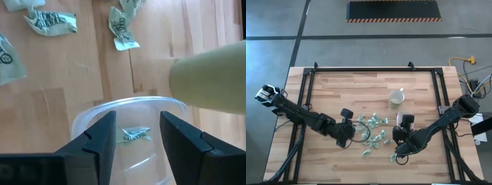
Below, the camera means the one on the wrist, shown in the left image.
farther item, point (135, 52) vs the pale cream mug at (219, 83): Point (135, 52).
point (144, 48) distance from viewpoint: 22.8 centimetres.
point-to-point distance point (192, 164)–the pale cream mug at (219, 83): 15.3 centimetres.
straight-line distance point (224, 91) to point (132, 170): 14.8 centimetres.
